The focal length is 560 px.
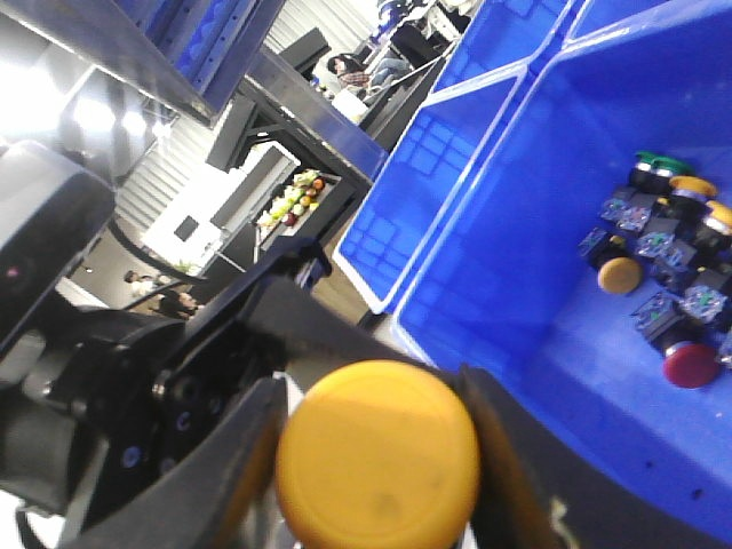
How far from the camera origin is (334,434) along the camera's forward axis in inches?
3.73

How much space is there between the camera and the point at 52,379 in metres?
0.152

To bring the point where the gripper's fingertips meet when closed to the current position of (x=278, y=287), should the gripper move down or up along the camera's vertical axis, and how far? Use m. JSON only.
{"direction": "up", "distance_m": 0.024}

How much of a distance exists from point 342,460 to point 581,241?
55.0 centimetres

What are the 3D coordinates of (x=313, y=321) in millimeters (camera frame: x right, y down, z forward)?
(-17, 18, 167)

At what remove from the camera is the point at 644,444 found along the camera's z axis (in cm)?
42.1

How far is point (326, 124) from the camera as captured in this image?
1.084 m

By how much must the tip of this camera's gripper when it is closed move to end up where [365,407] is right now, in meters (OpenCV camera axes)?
(-0.002, -0.007, -0.020)

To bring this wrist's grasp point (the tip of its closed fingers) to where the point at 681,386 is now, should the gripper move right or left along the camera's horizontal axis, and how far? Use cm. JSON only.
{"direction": "right", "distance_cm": 22.4}

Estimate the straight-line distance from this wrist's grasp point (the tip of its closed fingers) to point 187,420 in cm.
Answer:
7.9

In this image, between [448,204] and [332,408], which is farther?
[448,204]

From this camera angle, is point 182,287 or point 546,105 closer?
point 182,287

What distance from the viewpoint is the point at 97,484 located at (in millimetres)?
147

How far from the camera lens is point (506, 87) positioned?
2.204ft

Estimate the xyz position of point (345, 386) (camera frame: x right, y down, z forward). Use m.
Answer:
(-0.004, 0.022, 0.100)

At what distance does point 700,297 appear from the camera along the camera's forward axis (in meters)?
0.415

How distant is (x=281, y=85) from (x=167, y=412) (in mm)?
961

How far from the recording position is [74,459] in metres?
0.151

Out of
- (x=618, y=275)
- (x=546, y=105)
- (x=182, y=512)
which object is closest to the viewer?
(x=182, y=512)

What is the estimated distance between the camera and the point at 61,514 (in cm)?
14.8

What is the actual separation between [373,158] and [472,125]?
0.254 m

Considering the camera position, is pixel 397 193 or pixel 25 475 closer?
pixel 25 475

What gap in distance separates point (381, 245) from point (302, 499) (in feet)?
3.160

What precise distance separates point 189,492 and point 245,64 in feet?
3.177

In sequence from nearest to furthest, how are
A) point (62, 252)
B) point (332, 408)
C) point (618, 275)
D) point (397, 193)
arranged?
1. point (332, 408)
2. point (62, 252)
3. point (618, 275)
4. point (397, 193)

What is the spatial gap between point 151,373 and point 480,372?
0.334 ft

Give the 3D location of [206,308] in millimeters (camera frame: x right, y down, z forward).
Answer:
(-53, 15, 183)
